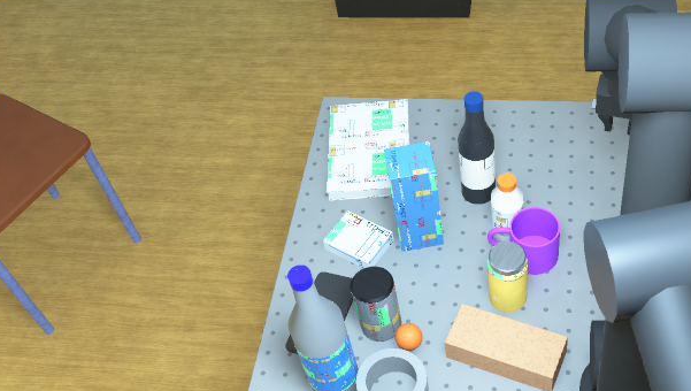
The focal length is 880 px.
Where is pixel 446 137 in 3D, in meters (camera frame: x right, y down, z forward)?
(0.190, -0.109, 1.649)

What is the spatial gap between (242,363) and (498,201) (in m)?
1.301

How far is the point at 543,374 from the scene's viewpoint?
126.3 cm

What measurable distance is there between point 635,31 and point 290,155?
2.227 metres

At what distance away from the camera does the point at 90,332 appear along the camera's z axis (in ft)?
8.694

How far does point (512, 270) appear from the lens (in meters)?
1.302

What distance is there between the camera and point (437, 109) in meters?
1.698

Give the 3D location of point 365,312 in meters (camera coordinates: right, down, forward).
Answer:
(0.030, 0.176, 1.330)

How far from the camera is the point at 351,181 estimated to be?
5.205 feet

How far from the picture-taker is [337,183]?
1588 millimetres

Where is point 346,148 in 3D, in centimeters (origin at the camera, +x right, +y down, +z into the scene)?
(0.2, -8.6, 163.8)

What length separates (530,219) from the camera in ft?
4.720

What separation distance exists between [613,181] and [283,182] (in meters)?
1.540

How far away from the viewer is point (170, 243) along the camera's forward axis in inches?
111.01

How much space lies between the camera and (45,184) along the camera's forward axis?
2425mm
